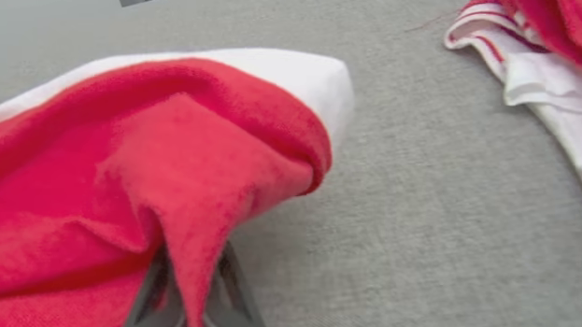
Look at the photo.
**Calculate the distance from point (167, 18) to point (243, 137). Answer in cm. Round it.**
24 centimeters.

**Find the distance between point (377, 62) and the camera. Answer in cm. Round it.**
23 centimeters.

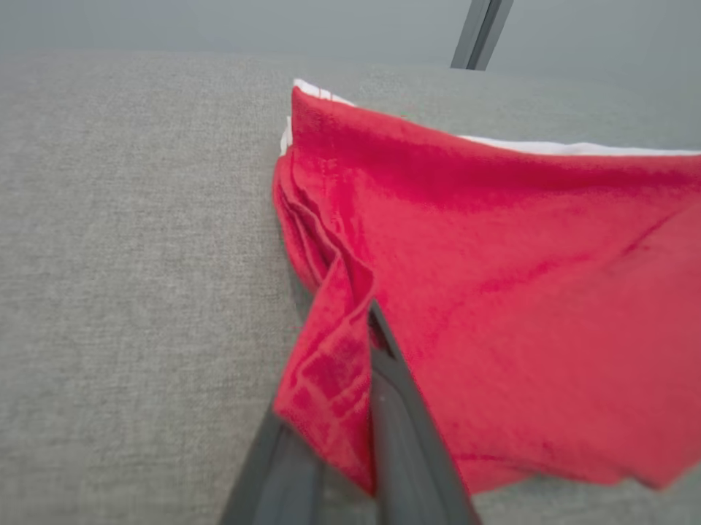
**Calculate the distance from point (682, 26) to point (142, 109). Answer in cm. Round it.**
72 centimeters.

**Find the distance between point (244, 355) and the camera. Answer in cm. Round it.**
11 centimeters.

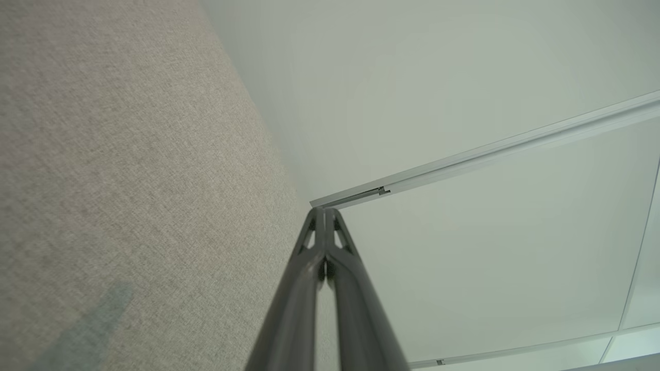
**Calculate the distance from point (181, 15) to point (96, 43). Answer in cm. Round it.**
13 centimeters.

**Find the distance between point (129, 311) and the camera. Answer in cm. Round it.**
13 centimeters.

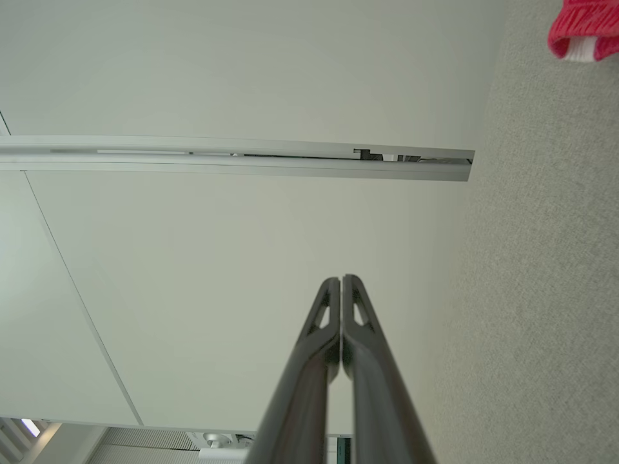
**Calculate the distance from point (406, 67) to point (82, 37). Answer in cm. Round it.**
52 centimeters.

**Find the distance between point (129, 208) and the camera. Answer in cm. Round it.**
66 centimeters.

